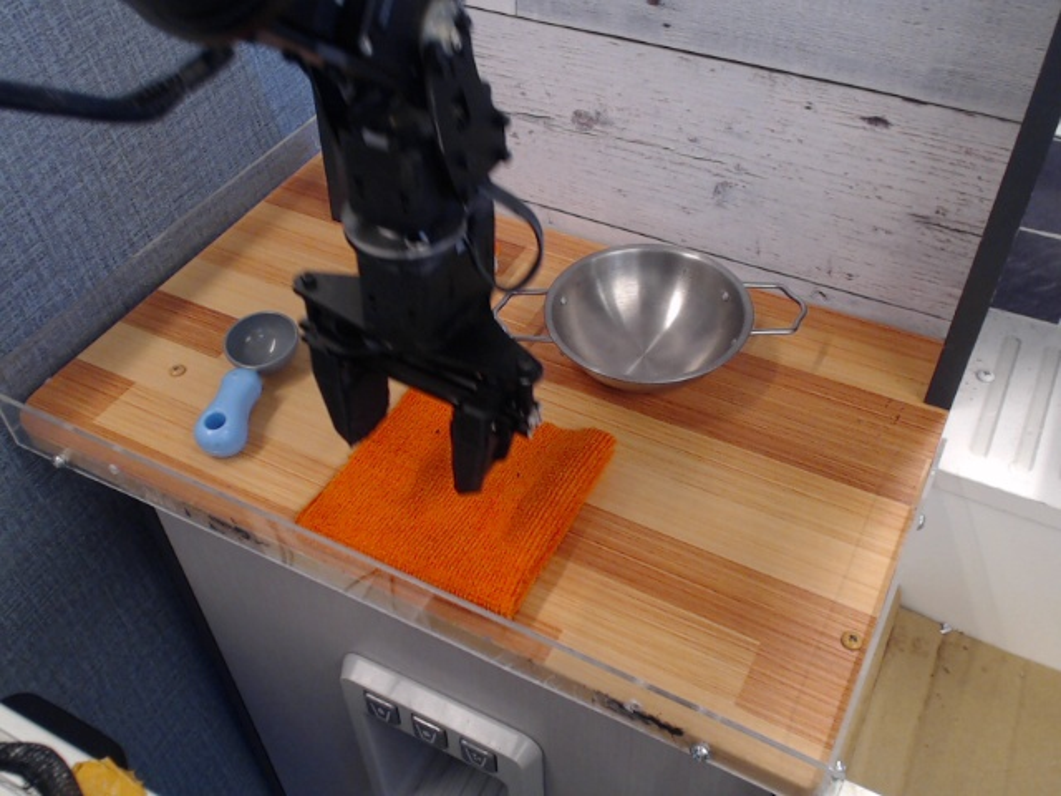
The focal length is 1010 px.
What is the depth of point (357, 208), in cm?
31.9
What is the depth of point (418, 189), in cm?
30.3
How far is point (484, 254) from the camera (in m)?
0.359
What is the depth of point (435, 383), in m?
0.369
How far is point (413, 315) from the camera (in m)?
0.340
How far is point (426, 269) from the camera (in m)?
0.324
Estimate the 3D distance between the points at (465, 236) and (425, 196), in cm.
3.5
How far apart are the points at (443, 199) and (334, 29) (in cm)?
7.7
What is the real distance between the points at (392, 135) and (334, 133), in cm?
2.4
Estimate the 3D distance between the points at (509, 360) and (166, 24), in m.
0.162
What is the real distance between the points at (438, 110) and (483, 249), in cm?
8.1
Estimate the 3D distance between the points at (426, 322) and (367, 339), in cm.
4.7
